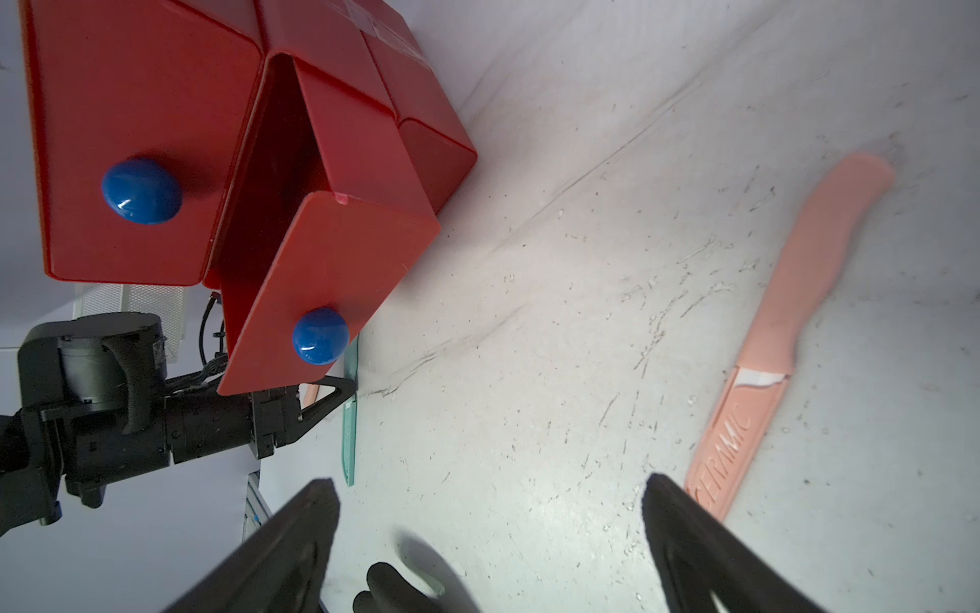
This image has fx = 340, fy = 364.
Is nudging the blue knob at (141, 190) to the right in the camera frame the way to close the gap between it and the gripper? yes
With columns numbered from the left edge, is the column shift that would bring the blue knob to the centre negative or positive? positive
